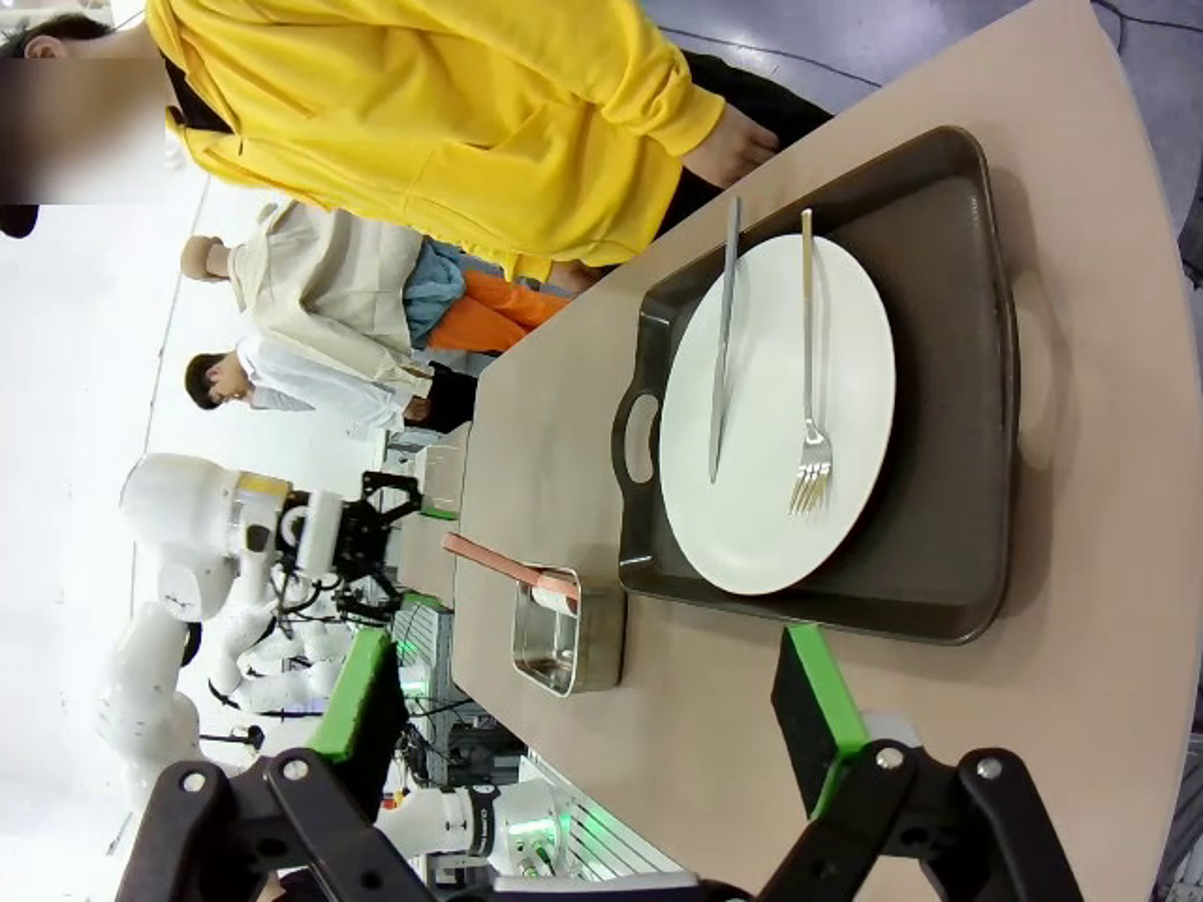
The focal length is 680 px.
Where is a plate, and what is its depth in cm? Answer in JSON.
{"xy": [737, 530], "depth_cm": 49.5}
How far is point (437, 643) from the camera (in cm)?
213.4
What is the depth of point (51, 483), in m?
3.611
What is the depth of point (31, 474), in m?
3.540
